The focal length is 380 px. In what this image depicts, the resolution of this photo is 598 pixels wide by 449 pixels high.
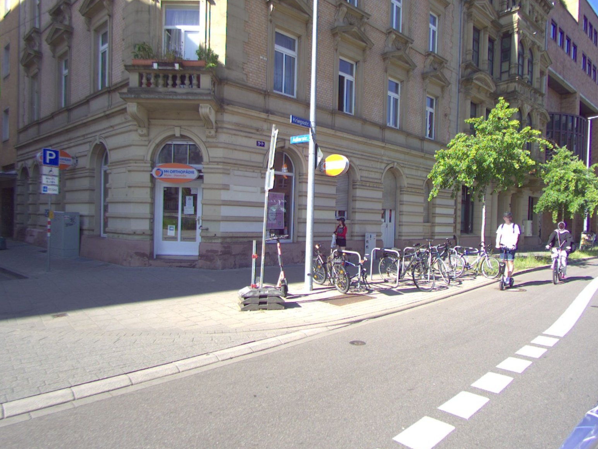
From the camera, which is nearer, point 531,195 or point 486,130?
point 486,130

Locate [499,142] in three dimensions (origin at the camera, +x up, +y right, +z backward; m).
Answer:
(2.93, 7.48, -14.43)

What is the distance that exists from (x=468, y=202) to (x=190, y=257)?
52.4 feet

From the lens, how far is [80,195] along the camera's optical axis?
13446mm

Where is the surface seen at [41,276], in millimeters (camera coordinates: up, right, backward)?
(-1227, -6326, -9312)

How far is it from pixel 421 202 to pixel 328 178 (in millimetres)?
6043

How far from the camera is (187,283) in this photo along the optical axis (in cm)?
864

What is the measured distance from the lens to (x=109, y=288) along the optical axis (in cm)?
796

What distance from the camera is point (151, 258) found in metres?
11.1

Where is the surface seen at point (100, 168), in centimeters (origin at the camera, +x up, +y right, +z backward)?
(188, -689, -1317)

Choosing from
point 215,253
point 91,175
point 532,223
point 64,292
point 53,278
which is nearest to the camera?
point 64,292

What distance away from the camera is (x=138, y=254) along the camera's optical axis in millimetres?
10889

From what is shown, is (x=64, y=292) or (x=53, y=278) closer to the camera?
(x=64, y=292)

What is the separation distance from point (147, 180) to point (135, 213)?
981 millimetres

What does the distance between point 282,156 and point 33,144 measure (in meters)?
11.3

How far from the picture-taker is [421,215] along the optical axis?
17728 millimetres

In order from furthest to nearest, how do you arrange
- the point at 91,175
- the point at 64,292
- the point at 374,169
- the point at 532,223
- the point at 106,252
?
1. the point at 532,223
2. the point at 374,169
3. the point at 91,175
4. the point at 106,252
5. the point at 64,292

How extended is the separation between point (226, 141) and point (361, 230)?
6578 mm

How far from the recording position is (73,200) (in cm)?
1374

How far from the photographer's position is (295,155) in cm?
1295

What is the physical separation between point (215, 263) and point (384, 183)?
8.13 meters

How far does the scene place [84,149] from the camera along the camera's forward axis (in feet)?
43.3
